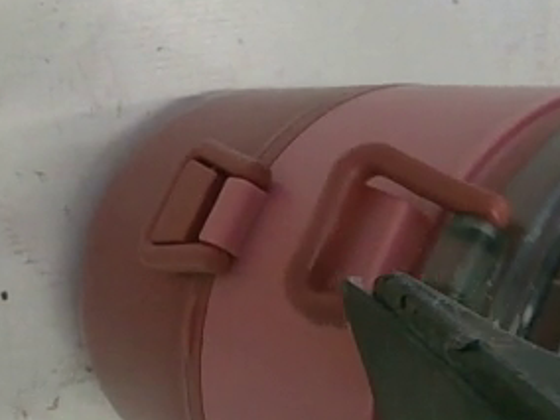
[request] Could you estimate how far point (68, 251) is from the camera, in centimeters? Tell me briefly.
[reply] It's about 30.2 centimeters away.
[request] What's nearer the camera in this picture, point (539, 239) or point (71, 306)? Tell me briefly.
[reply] That would be point (539, 239).
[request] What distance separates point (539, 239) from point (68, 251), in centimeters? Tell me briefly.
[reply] Just about 18.0 centimeters.
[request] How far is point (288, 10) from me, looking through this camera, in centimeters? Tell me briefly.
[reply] It's about 34.9 centimeters away.
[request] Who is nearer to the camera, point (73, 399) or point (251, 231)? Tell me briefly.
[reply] Point (251, 231) is the nearer one.
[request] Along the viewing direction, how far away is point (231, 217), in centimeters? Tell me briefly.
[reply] About 21.6 centimeters from the camera.
